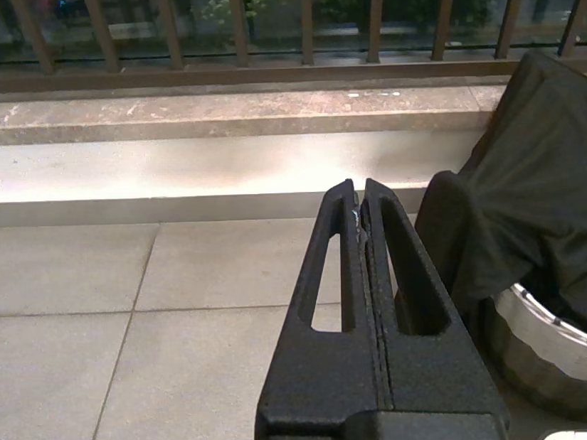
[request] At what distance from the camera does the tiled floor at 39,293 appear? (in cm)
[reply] 99.9 cm
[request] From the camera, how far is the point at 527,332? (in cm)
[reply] 56.6 cm
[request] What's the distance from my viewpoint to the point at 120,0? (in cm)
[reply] 88.4 cm
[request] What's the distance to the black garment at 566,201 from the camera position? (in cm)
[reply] 56.0 cm
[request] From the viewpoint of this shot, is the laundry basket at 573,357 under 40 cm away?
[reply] No
